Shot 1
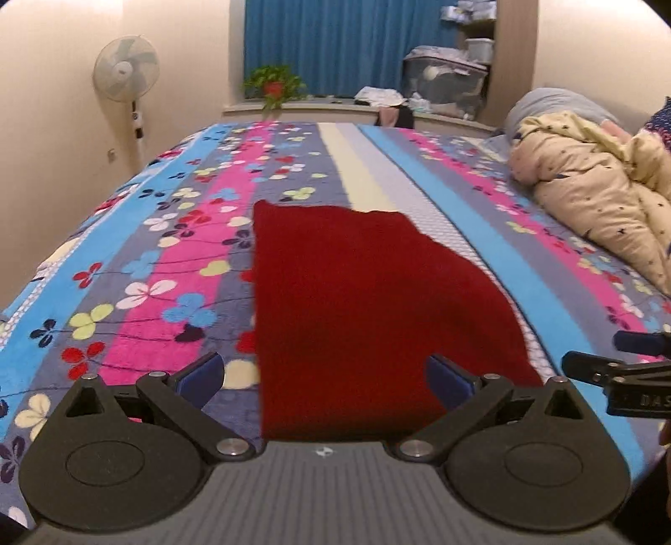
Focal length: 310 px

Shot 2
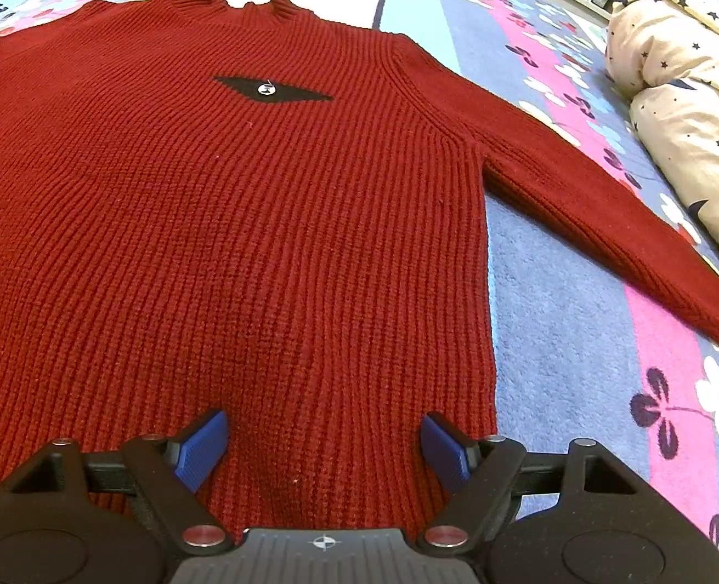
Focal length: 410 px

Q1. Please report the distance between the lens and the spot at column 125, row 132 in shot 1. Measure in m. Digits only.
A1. 1.577

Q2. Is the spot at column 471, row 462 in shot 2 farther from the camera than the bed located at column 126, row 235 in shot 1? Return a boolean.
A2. false

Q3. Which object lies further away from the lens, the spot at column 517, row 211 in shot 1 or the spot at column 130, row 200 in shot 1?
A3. spot at column 517, row 211 in shot 1

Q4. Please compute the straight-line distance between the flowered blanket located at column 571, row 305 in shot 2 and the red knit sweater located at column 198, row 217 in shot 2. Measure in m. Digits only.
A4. 0.224

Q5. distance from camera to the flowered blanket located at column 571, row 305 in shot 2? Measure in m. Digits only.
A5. 0.240

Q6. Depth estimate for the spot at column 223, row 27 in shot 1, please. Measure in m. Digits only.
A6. 1.407

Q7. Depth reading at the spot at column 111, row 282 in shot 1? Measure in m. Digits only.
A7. 0.379

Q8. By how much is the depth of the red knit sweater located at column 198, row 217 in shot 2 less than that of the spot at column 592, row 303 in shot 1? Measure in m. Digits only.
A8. 0.220

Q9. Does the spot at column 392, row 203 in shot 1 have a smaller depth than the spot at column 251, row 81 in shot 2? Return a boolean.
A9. false

